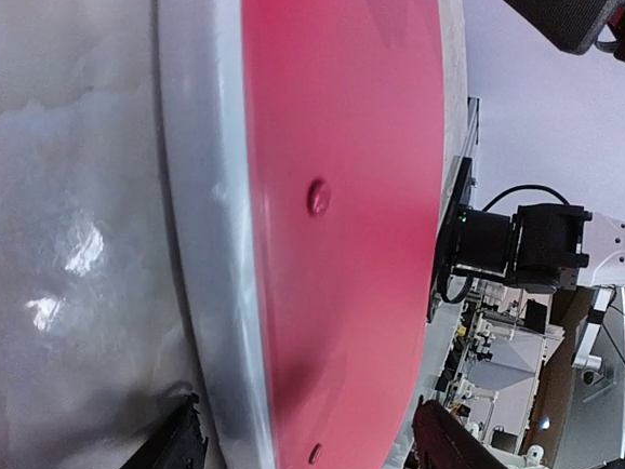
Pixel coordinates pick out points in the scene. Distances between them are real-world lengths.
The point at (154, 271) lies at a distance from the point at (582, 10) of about 11.3 centimetres.
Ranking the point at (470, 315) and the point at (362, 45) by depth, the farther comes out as the point at (470, 315).
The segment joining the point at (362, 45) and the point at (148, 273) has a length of 9.0 centimetres.
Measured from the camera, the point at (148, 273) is 7.4 centimetres away.
